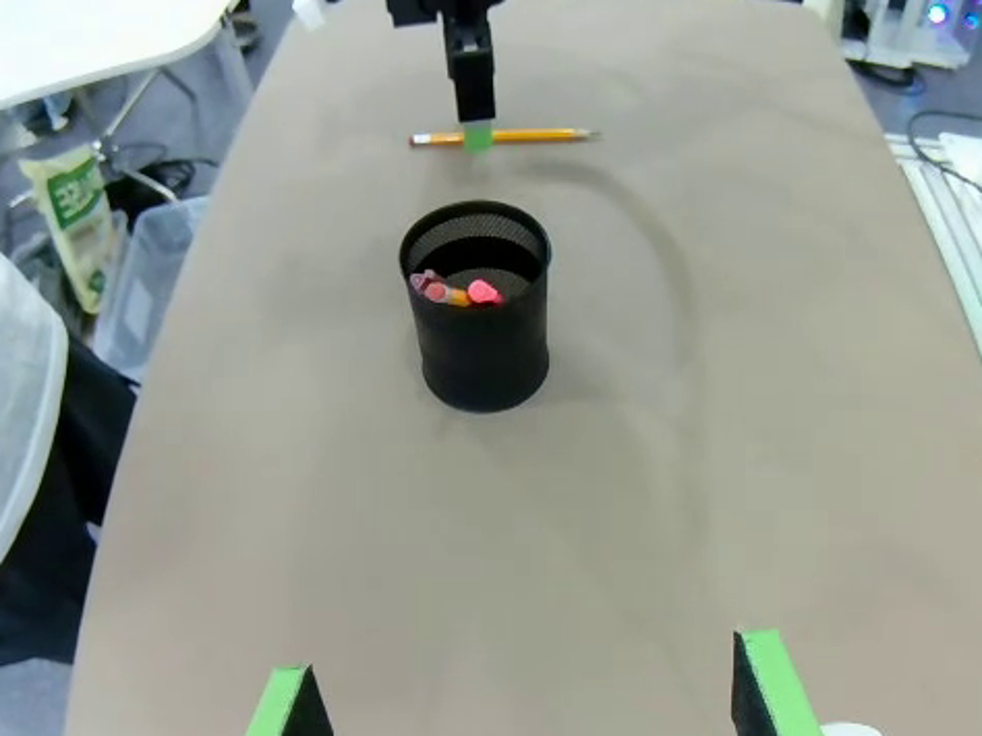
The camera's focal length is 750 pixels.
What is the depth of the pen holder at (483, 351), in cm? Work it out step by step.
Real size ≈ 12.5 cm
Opposite edges: (475, 202), (475, 411)
Apparent size = 411 − 202 = 209 px
Depth = focal length × real size / apparent size = 750 × 12.5 / 209 = 44.9 cm
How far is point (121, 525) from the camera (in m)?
0.43
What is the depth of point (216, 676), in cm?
38.7
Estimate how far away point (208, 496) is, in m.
0.44
